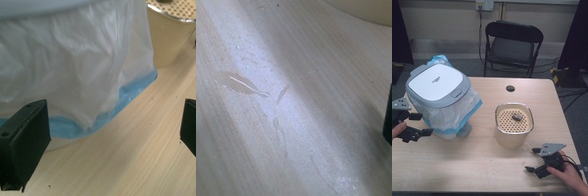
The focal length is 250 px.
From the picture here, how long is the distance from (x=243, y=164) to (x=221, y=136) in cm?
1.5

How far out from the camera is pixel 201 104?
0.10m

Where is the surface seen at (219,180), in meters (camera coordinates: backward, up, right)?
(-0.093, -0.032, -0.029)

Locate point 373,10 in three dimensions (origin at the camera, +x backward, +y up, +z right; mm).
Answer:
(-128, 45, 40)

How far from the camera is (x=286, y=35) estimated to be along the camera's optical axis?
4.96 inches

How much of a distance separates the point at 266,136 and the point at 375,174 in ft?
0.15

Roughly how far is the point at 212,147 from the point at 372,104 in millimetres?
71

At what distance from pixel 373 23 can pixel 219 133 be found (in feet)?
0.32

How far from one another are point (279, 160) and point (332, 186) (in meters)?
0.02

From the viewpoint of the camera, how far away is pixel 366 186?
0.10 m

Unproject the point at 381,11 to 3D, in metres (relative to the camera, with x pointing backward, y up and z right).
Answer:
(-0.128, 0.044, 0.044)

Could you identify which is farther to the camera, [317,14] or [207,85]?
[317,14]

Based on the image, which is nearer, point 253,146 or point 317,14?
point 253,146

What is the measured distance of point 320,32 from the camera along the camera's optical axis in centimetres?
12.9

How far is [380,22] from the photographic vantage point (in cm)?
13.3

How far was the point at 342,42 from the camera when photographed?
0.13 metres

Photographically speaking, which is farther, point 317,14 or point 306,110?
point 317,14

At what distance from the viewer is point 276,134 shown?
10.3 cm

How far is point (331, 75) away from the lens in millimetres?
118

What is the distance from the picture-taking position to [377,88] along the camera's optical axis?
118 millimetres
